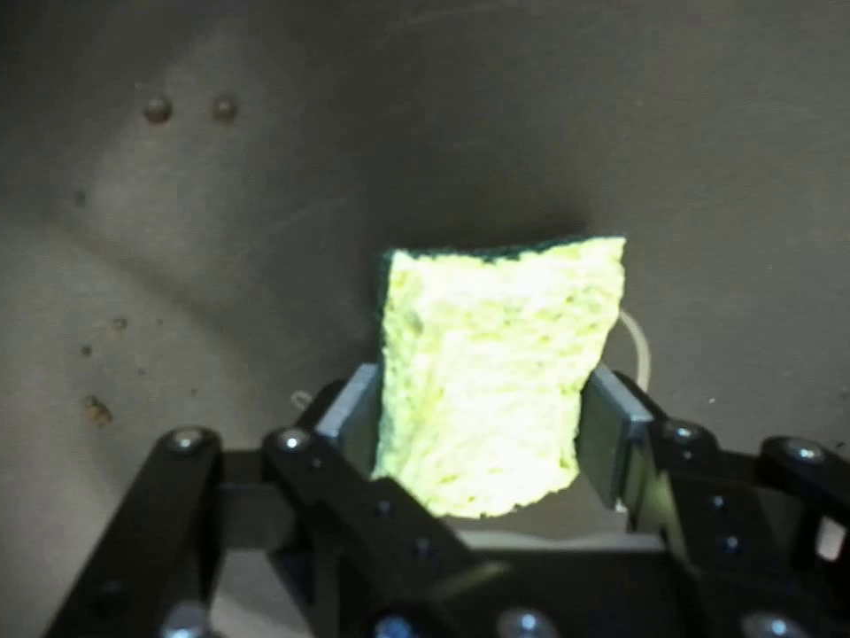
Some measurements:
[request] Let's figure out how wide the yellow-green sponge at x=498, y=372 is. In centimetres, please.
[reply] about 4.6 centimetres
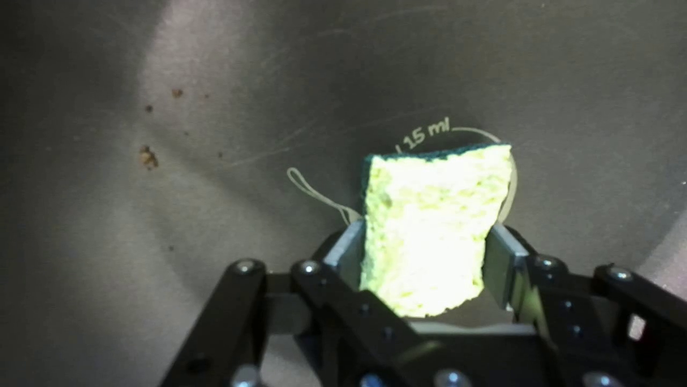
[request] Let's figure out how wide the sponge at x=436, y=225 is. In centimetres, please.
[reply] about 4.6 centimetres
